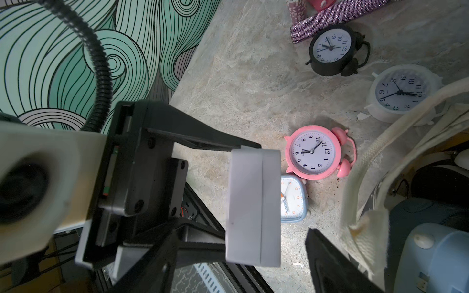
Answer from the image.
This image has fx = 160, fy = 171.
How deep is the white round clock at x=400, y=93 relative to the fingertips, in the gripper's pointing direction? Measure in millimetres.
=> Ignoring sideways offset, the white round clock at x=400, y=93 is ahead of the fingertips along the tool axis by 231 mm.
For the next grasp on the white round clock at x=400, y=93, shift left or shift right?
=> In this image, the white round clock at x=400, y=93 sits on the gripper's right.
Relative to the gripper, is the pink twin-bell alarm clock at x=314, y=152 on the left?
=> No
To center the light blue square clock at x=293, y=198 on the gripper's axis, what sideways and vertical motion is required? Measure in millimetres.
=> To center the light blue square clock at x=293, y=198 on the tool axis, the gripper moves 115 mm to the right and 165 mm down.
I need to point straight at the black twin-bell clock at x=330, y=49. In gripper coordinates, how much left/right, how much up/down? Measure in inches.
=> In the gripper's frame, pointing the fingers straight at the black twin-bell clock at x=330, y=49 calls for a shift of 7.5 in to the right and 4.0 in up.
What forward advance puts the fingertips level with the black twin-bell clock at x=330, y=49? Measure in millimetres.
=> For the fingertips to be even with the black twin-bell clock at x=330, y=49, the arm must advance 336 mm.
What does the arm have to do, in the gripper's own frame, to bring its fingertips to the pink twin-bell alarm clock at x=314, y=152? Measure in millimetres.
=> The fingertips will meet the pink twin-bell alarm clock at x=314, y=152 after a gripper-frame move of 157 mm to the right, 80 mm down and 243 mm forward.
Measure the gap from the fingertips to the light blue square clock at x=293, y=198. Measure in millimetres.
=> Measured at the fingertips, my distance to the light blue square clock at x=293, y=198 is 288 mm.
